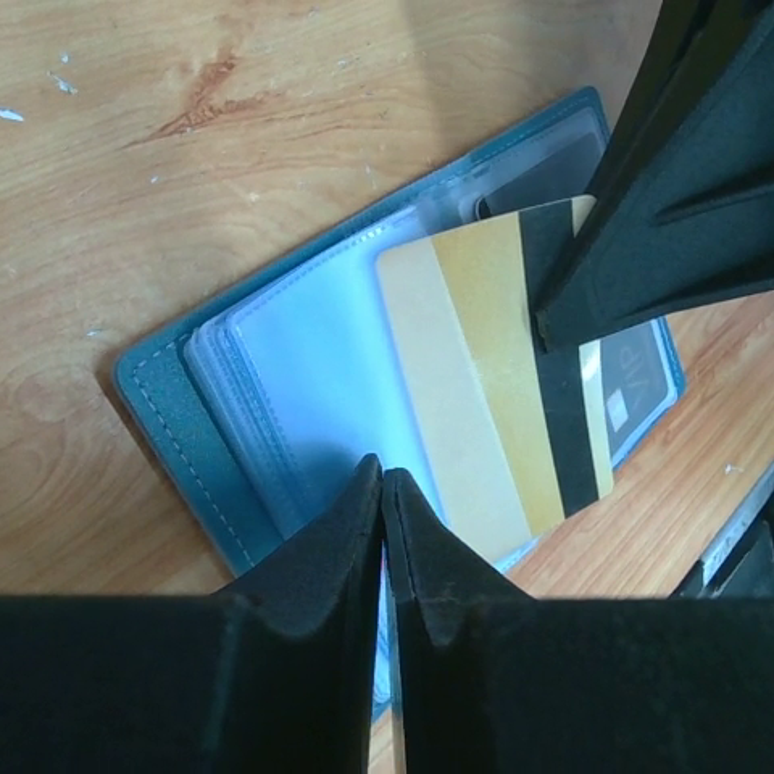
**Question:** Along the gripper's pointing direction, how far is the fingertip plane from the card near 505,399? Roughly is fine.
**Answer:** 3 cm

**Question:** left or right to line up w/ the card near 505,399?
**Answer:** right

